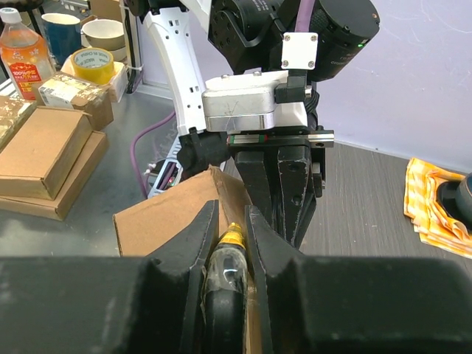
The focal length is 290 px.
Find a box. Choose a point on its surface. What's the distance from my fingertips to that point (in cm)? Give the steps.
Where the fingertips would meet: pixel (231, 211), depth ≈ 14.9 cm
Box: pixel (38, 158), depth ≈ 47.4 cm
Forward = object depth − fingertip depth = 47.4 − 14.9 = 32.5 cm
Right of the fingertips ≈ -32.6 cm
Down from the fingertips ≈ -4.7 cm
Total distance = √(forward² + right² + down²) = √(32.5² + (-32.6)² + (-4.7)²) = 46.3 cm
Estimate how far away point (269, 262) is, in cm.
7.4
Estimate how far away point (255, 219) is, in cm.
11.7
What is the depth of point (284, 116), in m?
0.183
